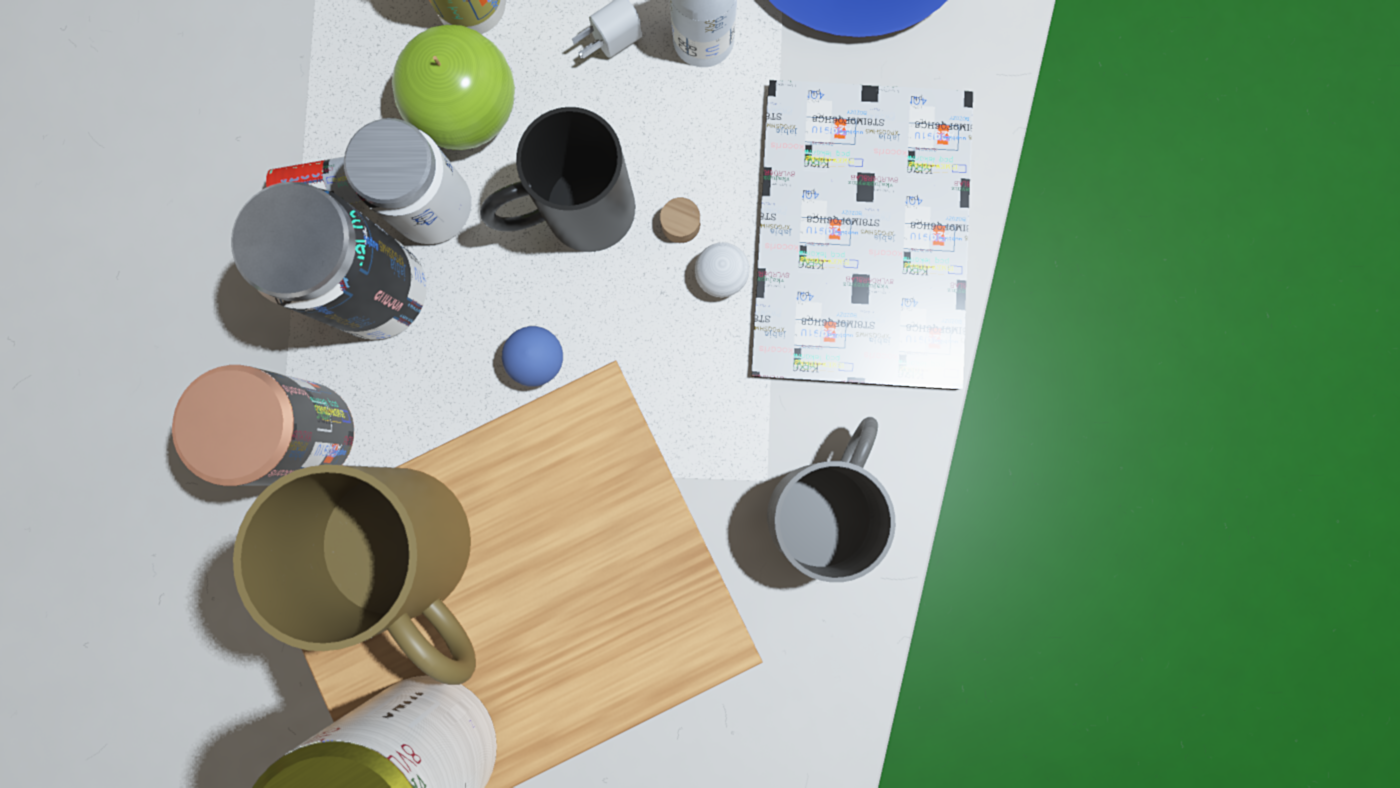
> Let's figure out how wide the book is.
5.9 inches
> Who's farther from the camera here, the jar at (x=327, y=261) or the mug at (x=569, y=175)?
The mug
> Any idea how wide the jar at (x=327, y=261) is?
2.7 inches
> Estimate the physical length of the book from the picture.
8.6 inches
